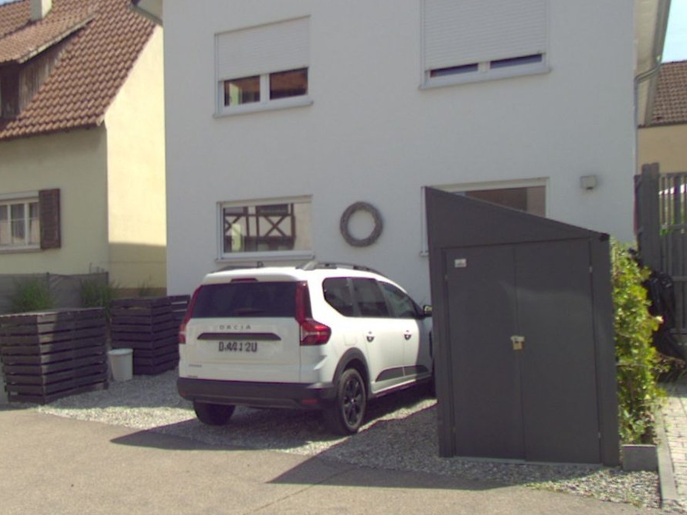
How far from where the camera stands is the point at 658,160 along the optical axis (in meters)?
9.74

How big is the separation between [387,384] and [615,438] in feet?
9.51

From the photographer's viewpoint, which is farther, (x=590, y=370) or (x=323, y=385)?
(x=323, y=385)

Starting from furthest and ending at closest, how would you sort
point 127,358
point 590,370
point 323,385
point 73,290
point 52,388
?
1. point 73,290
2. point 127,358
3. point 52,388
4. point 323,385
5. point 590,370

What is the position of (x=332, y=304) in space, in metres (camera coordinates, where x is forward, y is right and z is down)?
(7.45, -0.12, 0.44)

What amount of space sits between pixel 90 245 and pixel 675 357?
12.9 metres

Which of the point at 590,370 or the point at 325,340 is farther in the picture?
the point at 325,340

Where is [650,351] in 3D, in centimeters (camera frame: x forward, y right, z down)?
(638, 226, 71)

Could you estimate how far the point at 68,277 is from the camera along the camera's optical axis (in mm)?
14882

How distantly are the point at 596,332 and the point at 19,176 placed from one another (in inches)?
580

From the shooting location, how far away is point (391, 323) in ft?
28.0

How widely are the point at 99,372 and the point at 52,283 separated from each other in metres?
4.58

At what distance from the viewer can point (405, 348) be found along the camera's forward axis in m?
8.81

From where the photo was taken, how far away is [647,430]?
6.24 meters

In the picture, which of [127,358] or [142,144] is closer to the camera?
[127,358]

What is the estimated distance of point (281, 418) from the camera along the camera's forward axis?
8.53 m

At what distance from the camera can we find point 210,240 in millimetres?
13627

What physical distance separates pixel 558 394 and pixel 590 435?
13.3 inches

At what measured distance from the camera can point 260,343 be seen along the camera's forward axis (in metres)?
7.20

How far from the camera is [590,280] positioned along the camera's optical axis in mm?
5909

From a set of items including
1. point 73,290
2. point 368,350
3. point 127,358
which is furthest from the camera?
point 73,290

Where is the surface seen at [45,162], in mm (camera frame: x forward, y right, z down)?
(16806, -6760, -2147)

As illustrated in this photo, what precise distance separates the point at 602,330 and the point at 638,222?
5.26 metres
